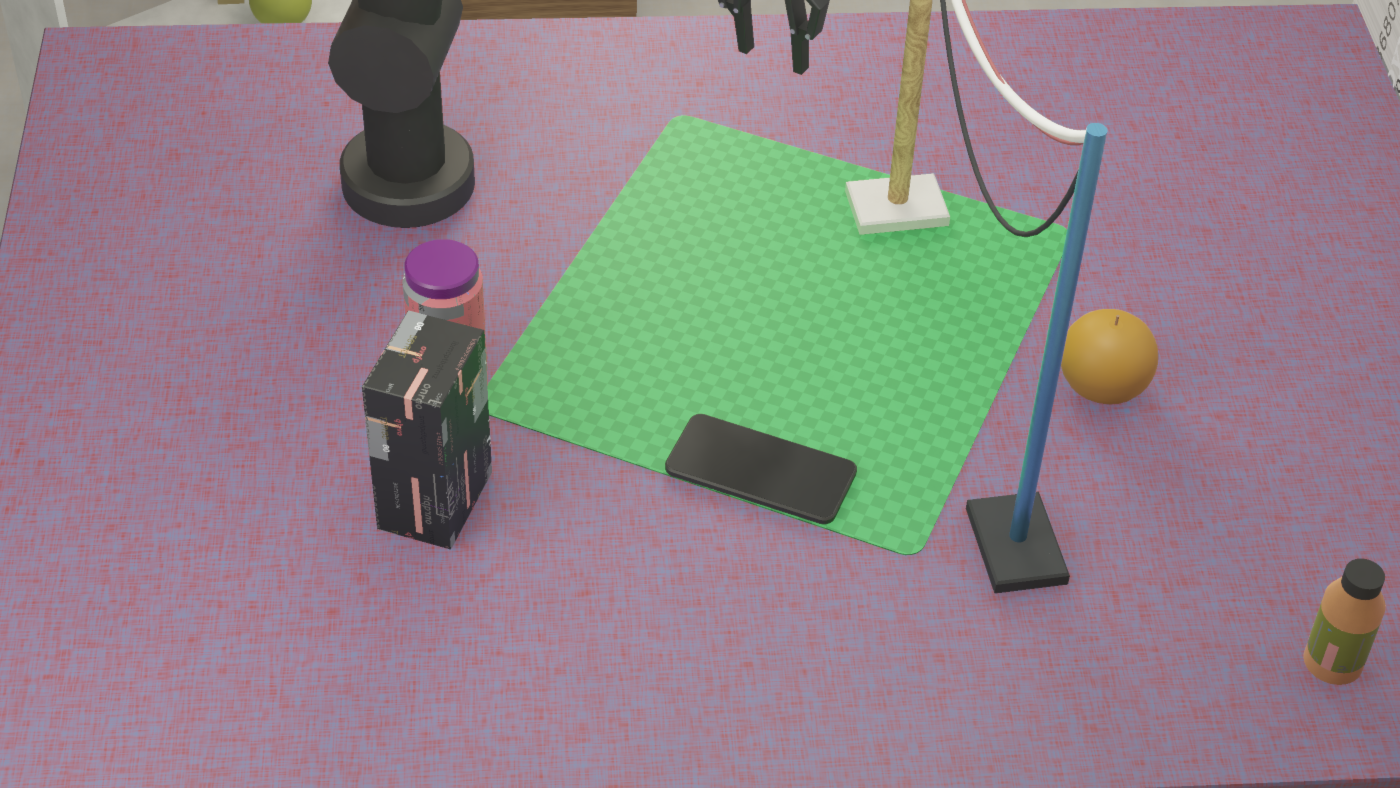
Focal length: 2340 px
How far does the camera sit from the phone seen at (761,468) in meters?
=> around 1.95 meters
I'm trying to tell which is farther from the camera, the box seen at (428,428) or the spot at (1182,16).
=> the spot at (1182,16)
depth of the bottle seen at (1346,624)
In meters, please.
=> around 1.77 meters
Is the gap between the camera and the spot at (1132,327) smaller than 2.5 meters?
=> yes
Judging from the image, how far is the bottle seen at (1346,624) from the phone seen at (761,468) in meters?
=> around 0.49 meters
